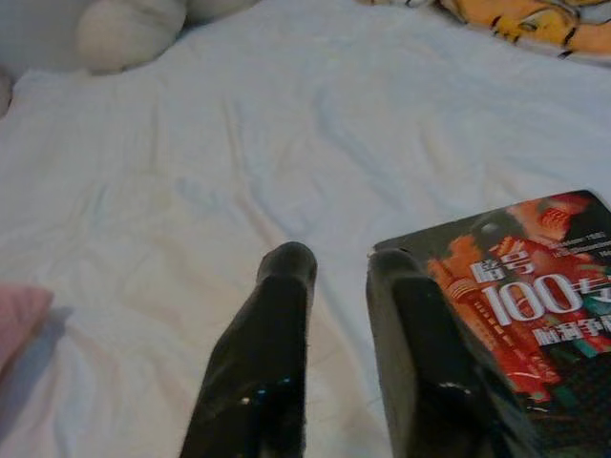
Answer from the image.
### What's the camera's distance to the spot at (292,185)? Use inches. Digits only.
13.8

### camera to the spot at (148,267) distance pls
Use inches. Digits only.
12.4

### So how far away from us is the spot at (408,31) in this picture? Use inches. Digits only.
21.7

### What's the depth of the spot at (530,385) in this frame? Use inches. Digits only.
7.0

